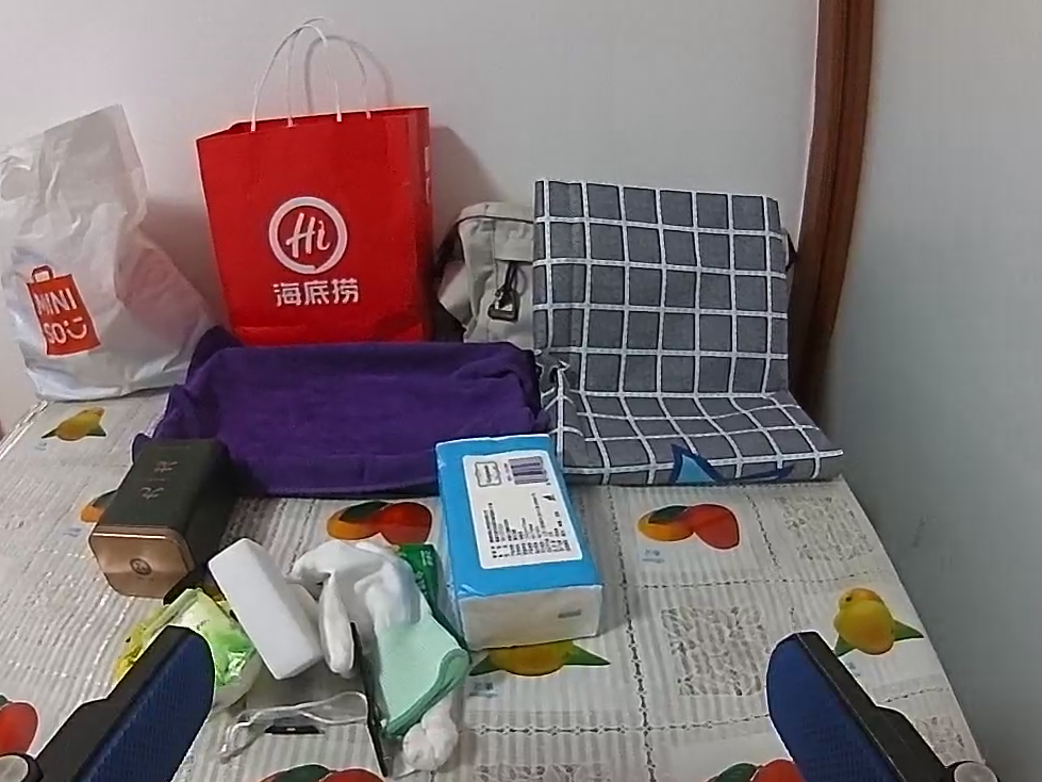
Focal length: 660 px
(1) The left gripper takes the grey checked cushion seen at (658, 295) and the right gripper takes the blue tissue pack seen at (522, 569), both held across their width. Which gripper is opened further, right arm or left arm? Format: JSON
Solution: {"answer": "left arm"}
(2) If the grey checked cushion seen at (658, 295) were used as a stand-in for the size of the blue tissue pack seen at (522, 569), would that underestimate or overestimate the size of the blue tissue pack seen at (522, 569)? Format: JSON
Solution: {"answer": "overestimate"}
